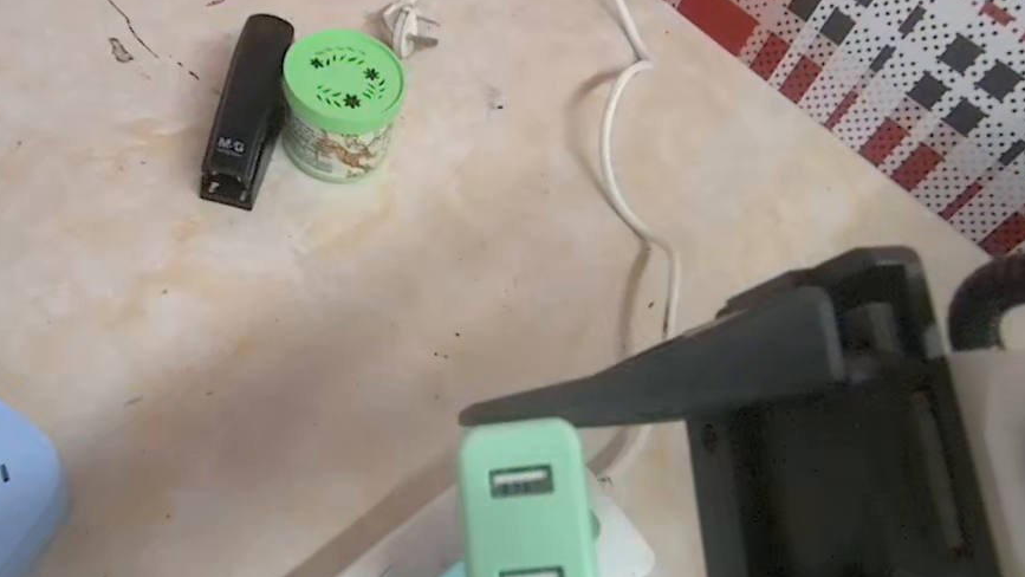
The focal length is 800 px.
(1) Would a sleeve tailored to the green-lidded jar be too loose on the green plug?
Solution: Yes.
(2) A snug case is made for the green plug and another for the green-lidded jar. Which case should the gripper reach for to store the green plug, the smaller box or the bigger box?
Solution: The smaller box.
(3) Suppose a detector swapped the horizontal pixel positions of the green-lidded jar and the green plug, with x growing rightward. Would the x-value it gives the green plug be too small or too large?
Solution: Too small.
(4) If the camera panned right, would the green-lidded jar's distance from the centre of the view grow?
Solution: Yes.
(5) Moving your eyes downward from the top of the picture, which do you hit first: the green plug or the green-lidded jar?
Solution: The green-lidded jar.
